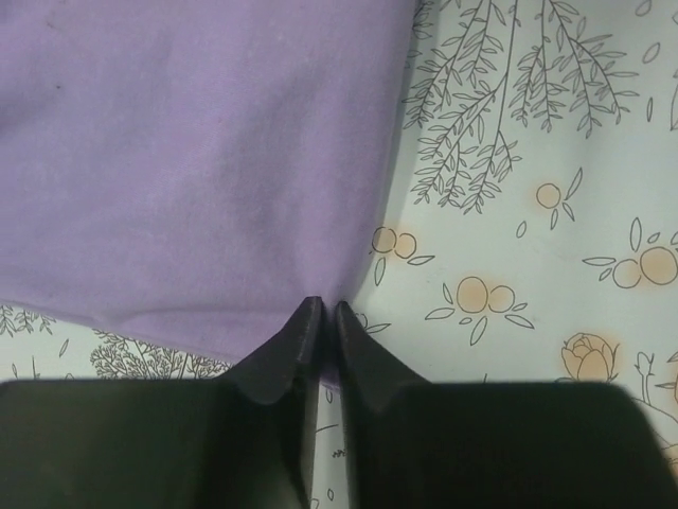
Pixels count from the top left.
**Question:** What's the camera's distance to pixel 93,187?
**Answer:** 16.4 centimeters

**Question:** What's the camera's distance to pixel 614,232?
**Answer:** 13.9 centimeters

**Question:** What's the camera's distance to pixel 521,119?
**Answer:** 14.4 centimeters

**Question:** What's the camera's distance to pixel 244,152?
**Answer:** 15.3 centimeters

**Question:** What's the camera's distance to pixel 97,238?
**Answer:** 16.3 centimeters

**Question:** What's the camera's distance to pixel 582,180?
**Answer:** 14.1 centimeters

